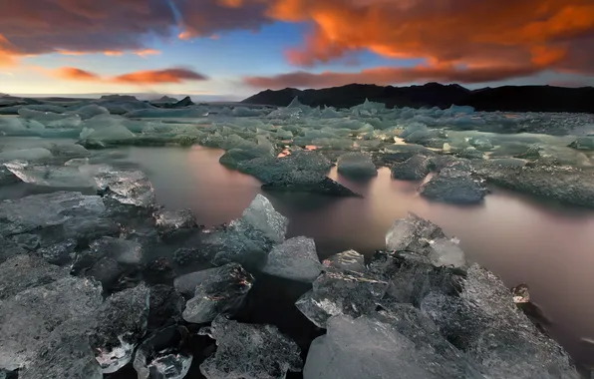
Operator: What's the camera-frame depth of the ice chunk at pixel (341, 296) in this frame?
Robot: 1.85 m
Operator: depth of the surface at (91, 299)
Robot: 1.75 m
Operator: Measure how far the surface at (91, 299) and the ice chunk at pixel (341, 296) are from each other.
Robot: 1.16 m
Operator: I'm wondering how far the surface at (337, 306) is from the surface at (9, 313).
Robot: 1.40 m
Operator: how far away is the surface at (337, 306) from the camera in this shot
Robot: 1.80 m
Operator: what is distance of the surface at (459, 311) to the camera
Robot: 1.76 m
